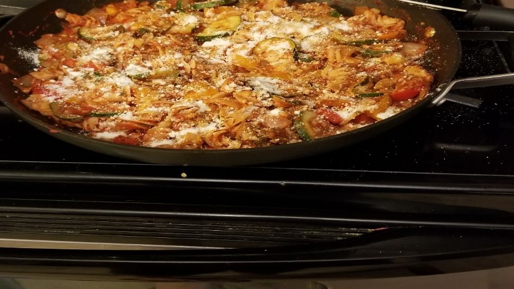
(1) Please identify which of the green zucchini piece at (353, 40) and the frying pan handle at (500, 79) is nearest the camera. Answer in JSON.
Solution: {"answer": "frying pan handle"}
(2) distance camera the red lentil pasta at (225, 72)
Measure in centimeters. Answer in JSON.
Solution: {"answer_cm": 58.5}
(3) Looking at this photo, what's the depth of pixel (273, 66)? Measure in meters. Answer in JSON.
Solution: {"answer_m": 0.592}
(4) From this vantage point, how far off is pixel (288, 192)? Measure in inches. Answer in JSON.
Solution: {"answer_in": 18.8}
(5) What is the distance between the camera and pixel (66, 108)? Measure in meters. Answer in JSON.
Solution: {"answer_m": 0.547}
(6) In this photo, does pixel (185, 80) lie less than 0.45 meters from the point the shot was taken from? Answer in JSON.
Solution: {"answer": false}
